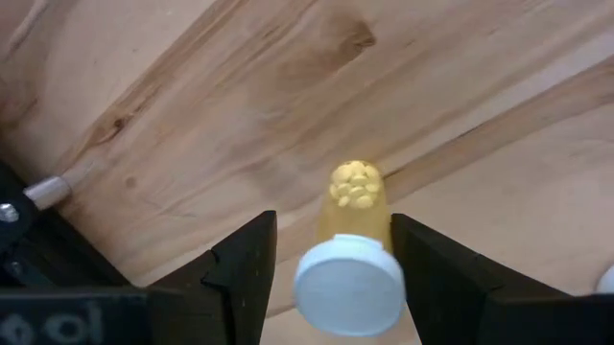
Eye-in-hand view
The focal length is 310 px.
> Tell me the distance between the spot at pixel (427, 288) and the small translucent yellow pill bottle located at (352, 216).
About 28 mm
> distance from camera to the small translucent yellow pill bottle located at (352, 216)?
About 92 mm
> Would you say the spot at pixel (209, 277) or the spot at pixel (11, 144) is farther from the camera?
The spot at pixel (11, 144)
